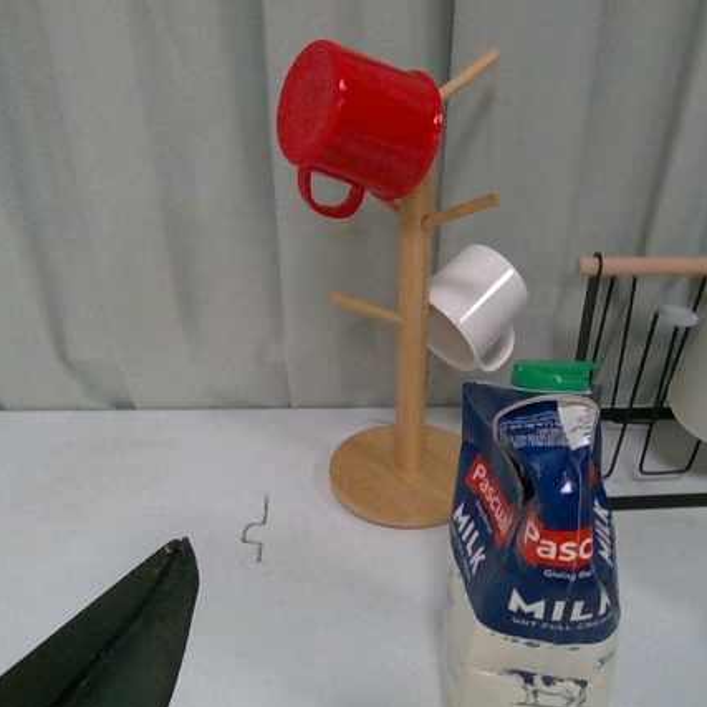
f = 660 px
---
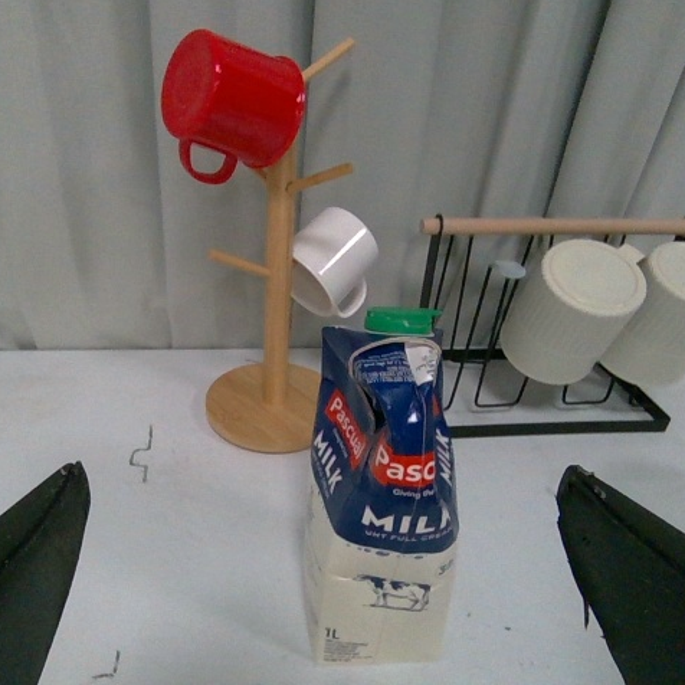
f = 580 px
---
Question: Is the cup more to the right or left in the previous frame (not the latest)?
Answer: Right

